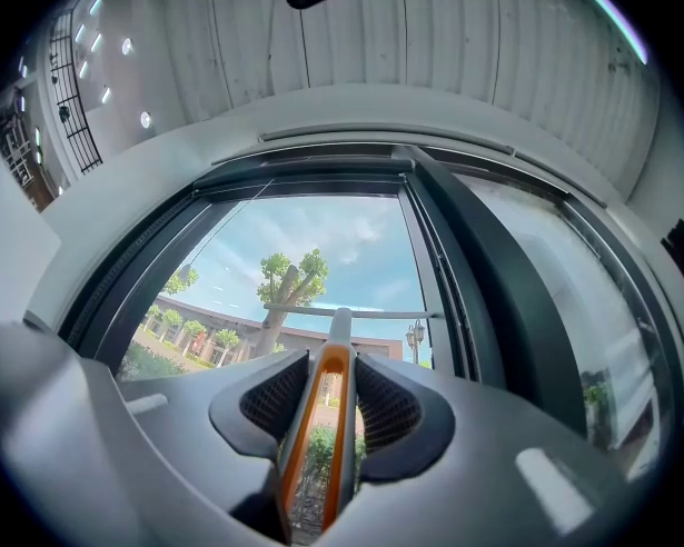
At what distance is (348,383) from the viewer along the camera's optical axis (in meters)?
0.089

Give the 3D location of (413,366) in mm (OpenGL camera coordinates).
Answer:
(36, -47, -76)

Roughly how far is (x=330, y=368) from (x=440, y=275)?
19.6cm

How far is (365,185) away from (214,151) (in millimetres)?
800

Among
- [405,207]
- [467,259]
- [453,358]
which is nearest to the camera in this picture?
[453,358]

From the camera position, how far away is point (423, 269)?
273 millimetres

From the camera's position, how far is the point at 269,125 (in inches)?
35.04

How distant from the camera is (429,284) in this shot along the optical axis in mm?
243

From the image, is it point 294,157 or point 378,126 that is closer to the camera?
point 378,126

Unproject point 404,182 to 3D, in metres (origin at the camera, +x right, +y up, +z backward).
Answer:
(0.175, 0.252, -0.420)

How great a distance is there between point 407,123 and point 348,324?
1.251m

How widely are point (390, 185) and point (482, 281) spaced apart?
1.256 ft

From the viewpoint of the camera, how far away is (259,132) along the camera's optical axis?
0.895 m

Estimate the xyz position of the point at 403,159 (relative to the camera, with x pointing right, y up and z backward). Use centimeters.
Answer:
(18.5, 34.0, -43.0)

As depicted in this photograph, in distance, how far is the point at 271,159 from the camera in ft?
3.278

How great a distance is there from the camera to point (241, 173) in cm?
47.7

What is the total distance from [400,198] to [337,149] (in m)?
0.780

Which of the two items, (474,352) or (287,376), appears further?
(474,352)

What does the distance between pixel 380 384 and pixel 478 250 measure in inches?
8.33

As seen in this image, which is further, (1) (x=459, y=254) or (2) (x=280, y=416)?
(1) (x=459, y=254)

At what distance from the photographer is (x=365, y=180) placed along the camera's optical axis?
0.437 m

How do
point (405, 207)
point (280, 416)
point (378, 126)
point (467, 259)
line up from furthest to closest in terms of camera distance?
point (378, 126)
point (405, 207)
point (467, 259)
point (280, 416)

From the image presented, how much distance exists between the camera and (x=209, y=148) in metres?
0.563
